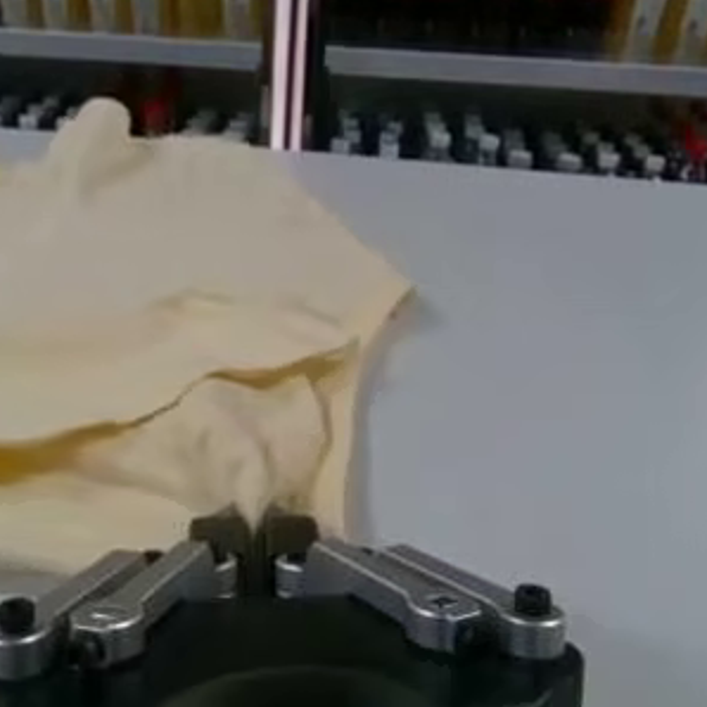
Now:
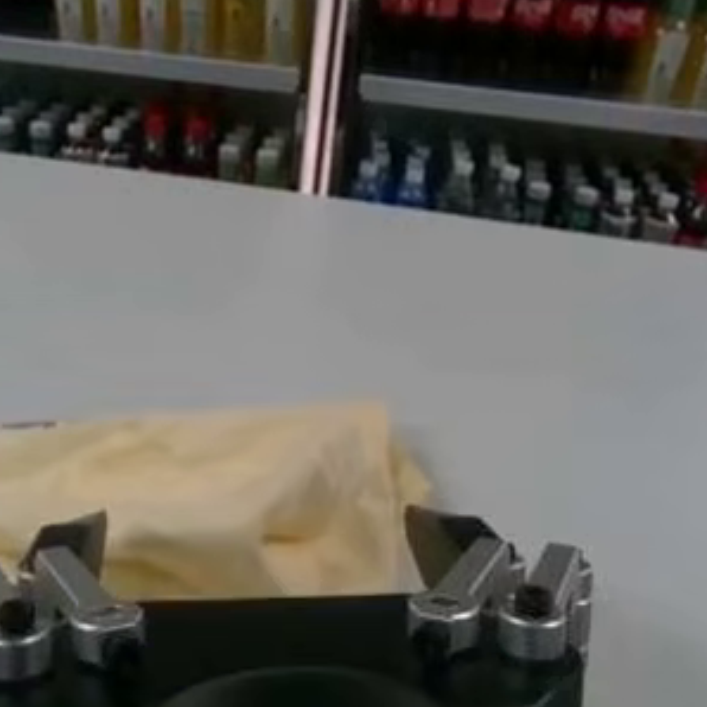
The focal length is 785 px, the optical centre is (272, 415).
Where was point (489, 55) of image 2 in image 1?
[459, 19]
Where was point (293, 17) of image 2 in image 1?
out of view
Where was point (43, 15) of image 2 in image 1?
out of view
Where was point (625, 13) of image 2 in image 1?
out of view
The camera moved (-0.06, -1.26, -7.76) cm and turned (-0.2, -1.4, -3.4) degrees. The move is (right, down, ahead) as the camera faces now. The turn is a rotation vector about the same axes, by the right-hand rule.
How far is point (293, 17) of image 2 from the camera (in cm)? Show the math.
In image 1: out of view, so can't triangulate
Depth ≈ 129.3 cm
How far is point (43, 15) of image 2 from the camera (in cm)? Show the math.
In image 1: out of view, so can't triangulate
Depth ≈ 136.7 cm
